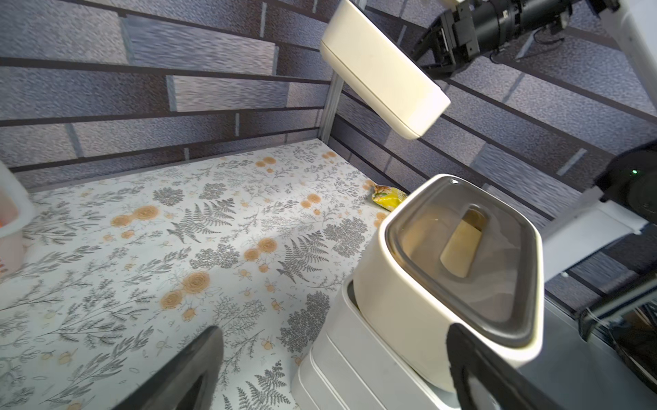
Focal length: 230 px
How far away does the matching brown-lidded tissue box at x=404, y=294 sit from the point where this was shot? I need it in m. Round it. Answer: 0.15
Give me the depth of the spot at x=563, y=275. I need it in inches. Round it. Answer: 25
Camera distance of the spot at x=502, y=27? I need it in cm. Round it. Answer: 29
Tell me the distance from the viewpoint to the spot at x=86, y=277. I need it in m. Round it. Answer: 0.36
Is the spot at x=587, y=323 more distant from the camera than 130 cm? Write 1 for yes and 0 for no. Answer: 0
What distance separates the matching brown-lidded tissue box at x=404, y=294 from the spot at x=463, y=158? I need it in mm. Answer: 698
